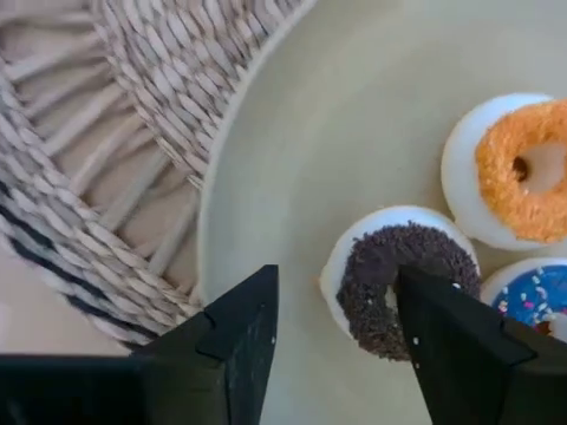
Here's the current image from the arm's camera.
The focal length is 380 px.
How much farther away does point 66,175 sit than the orange donut at 534,168? Measure in m. -> approximately 0.020 m
Which one is closer to the lens, point 564,401 or the chocolate donut at 370,283, in this image? -> point 564,401
What's the spatial distance between the blue sprinkle donut at 560,309 and the orange donut at 534,168? Measure in m. -> approximately 0.044 m
Tell me the distance between point 564,401 and point 96,345. Measure in m. -> approximately 0.146 m
What's the depth to the blue sprinkle donut at 560,309? Measure in m. -> approximately 0.113 m
Which is more close to camera, point 96,345 or point 366,37? -> point 366,37
